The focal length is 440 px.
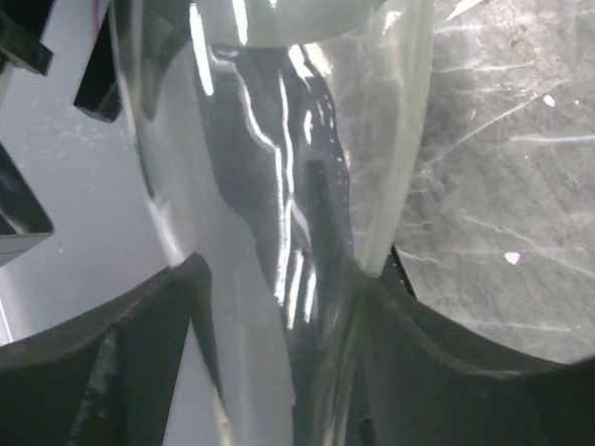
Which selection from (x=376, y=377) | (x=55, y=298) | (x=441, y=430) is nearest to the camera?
(x=441, y=430)

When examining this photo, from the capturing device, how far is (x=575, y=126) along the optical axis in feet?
0.927

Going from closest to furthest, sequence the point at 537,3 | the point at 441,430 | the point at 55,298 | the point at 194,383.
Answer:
the point at 441,430
the point at 537,3
the point at 194,383
the point at 55,298

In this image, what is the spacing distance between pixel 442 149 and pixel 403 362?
0.264 m

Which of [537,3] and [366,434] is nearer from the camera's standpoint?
[537,3]

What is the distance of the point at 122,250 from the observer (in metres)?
0.456

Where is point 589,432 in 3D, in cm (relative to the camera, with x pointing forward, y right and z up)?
(3.6, 2.4, -1.7)

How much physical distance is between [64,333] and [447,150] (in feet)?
0.945

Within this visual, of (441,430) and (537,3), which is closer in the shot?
(441,430)

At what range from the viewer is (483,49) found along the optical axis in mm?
302

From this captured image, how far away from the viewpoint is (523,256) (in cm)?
30.1

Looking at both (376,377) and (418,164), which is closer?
(376,377)

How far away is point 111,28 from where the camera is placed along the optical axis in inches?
6.21

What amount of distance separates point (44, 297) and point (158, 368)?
495mm

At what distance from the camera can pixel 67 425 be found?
0.217ft

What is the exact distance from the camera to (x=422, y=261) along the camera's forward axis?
330 millimetres

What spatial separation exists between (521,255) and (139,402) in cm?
27.9

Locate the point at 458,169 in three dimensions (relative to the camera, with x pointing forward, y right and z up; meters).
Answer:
(0.315, 0.115, 0.038)

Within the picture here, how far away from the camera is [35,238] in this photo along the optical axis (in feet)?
0.441

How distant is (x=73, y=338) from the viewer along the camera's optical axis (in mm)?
80

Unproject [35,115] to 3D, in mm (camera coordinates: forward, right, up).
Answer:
(501, -306, 125)

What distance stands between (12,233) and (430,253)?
27.4 cm

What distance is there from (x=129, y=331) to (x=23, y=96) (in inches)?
21.15
